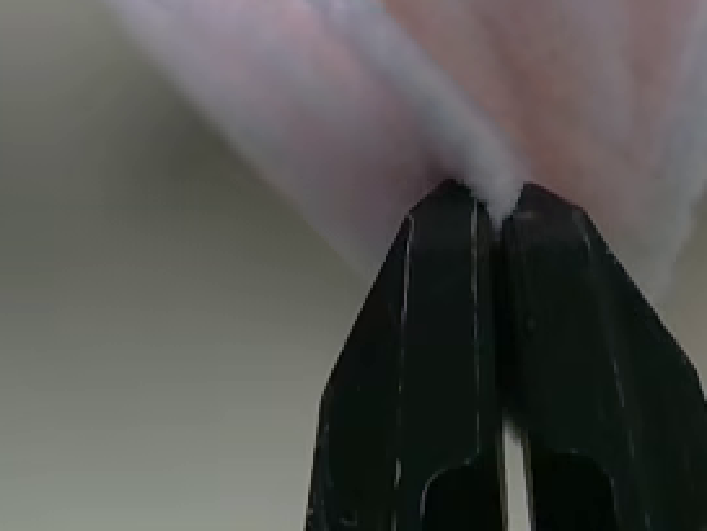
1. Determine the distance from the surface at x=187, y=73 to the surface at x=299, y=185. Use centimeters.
2.4
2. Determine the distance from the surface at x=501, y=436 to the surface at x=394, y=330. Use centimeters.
1.6
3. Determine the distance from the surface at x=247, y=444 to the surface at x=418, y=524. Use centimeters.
8.9
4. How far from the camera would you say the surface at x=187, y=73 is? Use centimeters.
15.4
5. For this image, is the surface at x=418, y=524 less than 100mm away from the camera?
Yes.
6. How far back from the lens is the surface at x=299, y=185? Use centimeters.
15.2
